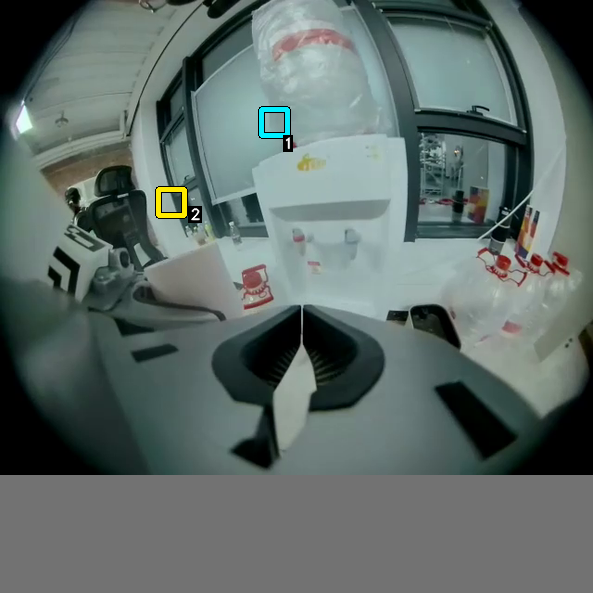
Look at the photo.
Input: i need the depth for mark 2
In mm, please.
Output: Around 1520 mm.
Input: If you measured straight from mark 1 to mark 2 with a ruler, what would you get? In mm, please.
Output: Around 2135 mm.
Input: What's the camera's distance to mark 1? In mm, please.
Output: Around 290 mm.
